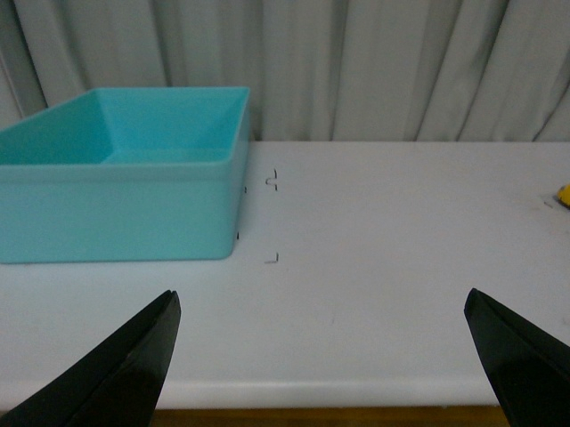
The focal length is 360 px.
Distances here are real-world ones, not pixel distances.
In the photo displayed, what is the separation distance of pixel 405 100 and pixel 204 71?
12.75 inches

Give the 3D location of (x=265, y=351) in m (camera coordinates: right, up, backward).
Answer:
(-0.015, -0.105, -0.279)

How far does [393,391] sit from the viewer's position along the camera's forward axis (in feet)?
0.84

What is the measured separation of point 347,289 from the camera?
1.115 feet

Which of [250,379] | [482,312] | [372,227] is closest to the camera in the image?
[482,312]

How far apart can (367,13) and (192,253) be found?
41.4 cm

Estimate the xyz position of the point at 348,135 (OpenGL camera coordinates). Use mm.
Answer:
(111, 144, -615)

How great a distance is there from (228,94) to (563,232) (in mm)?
494

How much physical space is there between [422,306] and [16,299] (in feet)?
1.23

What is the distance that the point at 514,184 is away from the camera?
0.53 metres

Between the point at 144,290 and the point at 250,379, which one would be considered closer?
the point at 250,379

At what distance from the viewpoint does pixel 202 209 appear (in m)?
0.33

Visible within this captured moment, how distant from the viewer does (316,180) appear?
53.5cm

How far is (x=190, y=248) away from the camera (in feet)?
1.18

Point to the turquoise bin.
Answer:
(125, 205)

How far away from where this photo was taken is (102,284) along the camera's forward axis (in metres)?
0.34

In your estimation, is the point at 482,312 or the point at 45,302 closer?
the point at 482,312

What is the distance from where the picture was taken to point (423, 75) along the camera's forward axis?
55.8 centimetres
